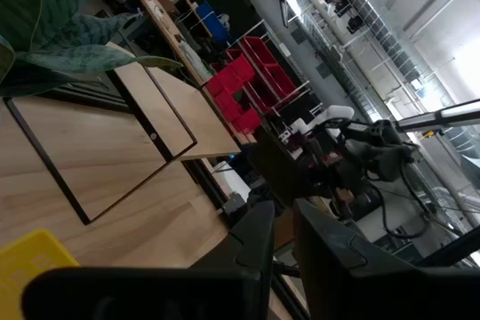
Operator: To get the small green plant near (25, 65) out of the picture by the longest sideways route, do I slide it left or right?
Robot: right
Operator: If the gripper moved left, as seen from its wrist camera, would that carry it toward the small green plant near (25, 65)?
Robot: yes
